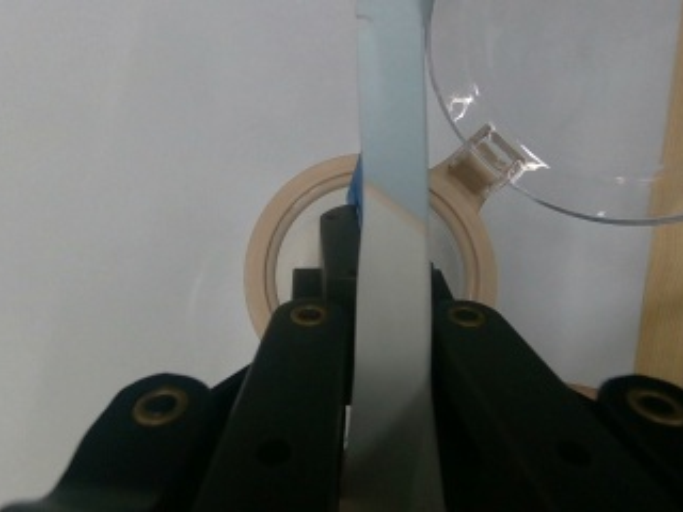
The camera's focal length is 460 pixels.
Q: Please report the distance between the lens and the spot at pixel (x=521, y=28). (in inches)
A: I'd say 10.5 in.
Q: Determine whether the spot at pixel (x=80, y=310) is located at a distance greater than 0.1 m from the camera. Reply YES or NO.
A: YES.
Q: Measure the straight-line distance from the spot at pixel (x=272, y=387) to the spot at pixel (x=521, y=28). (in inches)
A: The distance is about 10.8 in.
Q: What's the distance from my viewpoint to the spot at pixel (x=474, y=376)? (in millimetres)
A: It's about 66 mm away.
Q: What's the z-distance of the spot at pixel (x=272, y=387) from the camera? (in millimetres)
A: It's roughly 63 mm from the lens.
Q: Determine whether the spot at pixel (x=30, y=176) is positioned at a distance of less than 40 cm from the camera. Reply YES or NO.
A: YES.
